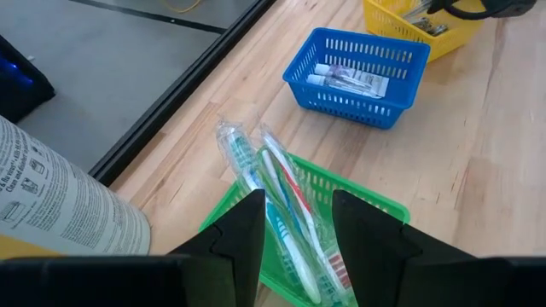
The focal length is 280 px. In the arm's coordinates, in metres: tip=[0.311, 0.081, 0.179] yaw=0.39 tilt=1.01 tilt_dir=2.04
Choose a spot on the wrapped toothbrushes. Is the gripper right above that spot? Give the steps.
Wrapped toothbrushes: at (281, 196)
Going straight down, the gripper lands at: (311, 288)
Error right in the image ≈ -0.021 m
Error up in the image ≈ 0.073 m
Image right, in the arm's axes = (cos(yaw), sin(yaw)) = (cos(0.39), sin(0.39)) = (0.925, 0.380)
Image up, in the arm's axes = (-sin(yaw), cos(yaw)) = (-0.380, 0.925)
Move = error right × image right + error up × image up = -0.021 × (0.925, 0.380) + 0.073 × (-0.380, 0.925) = (-0.047, 0.060) m
Target = tip + move = (0.311, 0.081) + (-0.047, 0.060) = (0.264, 0.141) m
Length of the move = √((-0.047)² + 0.060²) = 0.076 m
Lined up (within 0.02 m)? 0.076 ≥ 0.02, so no
